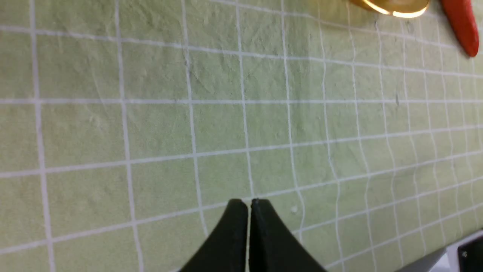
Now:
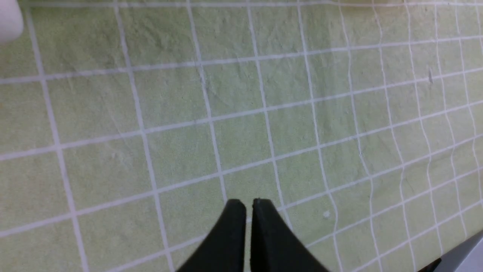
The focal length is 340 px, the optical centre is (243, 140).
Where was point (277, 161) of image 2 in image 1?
[250, 152]
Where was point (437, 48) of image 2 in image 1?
[403, 75]
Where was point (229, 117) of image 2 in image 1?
[209, 103]
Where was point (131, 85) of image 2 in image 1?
[118, 55]
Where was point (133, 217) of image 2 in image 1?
[102, 184]
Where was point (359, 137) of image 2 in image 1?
[329, 143]
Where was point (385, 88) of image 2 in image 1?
[355, 102]
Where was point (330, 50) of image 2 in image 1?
[308, 58]
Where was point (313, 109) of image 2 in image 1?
[288, 109]
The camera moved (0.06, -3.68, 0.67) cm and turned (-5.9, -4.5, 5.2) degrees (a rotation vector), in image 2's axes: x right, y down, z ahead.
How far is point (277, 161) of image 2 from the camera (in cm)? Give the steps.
Match in image 1: (250, 152)
Lens distortion: small
Without the rotation = (250, 152) rotated by (5.9, 4.5, -5.2) degrees = (276, 115)
Parallax in y = 115 - 161 = -46 px
Pixels from centre = 115 - 140 = -25 px
Depth = (focal length * move down - pixels from centre * move ahead) / parallax = (340 * (-3.68) - (-25) * 0.67) / (-46) = (-1251.2 - (-16.75)) / (-46) = -1234.45 / (-46) = 26.8 cm
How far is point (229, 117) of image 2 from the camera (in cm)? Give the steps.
Match in image 1: (209, 103)
Lens distortion: small
Without the rotation = (209, 103) rotated by (5.9, 4.5, -5.2) degrees = (231, 69)
Parallax in y = 69 - 117 = -48 px
Pixels from centre = 69 - 140 = -71 px
Depth = (focal length * move down - pixels from centre * move ahead) / parallax = (340 * (-3.68) - (-71) * 0.67) / (-48) = (-1251.2 - (-47.57)) / (-48) = -1203.63 / (-48) = 25.1 cm
